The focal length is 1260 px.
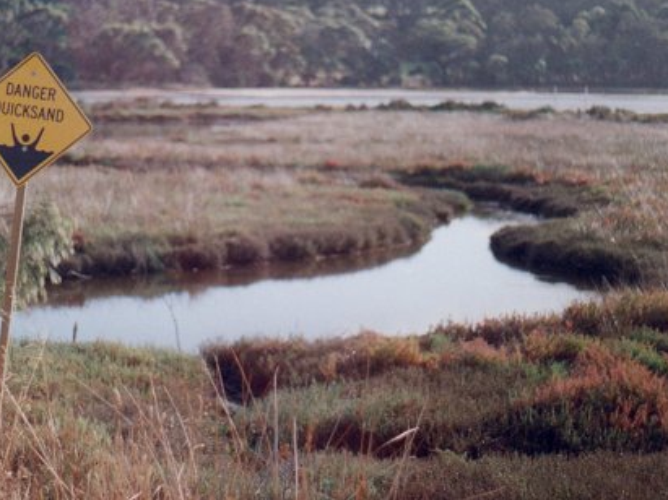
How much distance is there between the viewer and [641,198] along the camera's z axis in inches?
1018

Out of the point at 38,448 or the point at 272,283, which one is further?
the point at 272,283

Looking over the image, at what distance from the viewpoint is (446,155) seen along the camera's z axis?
4083cm

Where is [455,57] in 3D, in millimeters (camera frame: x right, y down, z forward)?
(5418, -8570, 55994)

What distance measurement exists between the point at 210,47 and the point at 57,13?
13.3 meters

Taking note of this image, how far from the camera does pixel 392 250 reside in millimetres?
26619

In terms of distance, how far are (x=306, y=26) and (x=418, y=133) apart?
62.2 feet

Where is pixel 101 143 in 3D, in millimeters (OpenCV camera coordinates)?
(-8014, -3669, 42909)

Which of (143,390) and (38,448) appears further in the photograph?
(143,390)

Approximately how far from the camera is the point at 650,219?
76.7 feet

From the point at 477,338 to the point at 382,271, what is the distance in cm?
958

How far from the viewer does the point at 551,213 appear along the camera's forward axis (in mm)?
30720

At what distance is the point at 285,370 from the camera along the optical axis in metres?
14.2

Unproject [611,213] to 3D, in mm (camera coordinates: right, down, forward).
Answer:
(5577, -741, 25576)

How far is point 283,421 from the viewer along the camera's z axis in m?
10.6

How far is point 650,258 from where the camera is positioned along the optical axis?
68.6 ft

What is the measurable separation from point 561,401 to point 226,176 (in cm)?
2384

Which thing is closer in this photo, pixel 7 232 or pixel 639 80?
pixel 7 232

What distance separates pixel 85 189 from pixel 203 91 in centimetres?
2977

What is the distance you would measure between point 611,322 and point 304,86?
54136 mm

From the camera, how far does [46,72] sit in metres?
8.00

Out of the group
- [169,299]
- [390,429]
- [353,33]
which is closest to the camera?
[390,429]

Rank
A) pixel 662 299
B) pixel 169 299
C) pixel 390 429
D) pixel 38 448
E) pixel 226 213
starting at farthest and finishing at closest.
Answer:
pixel 226 213 → pixel 169 299 → pixel 662 299 → pixel 390 429 → pixel 38 448
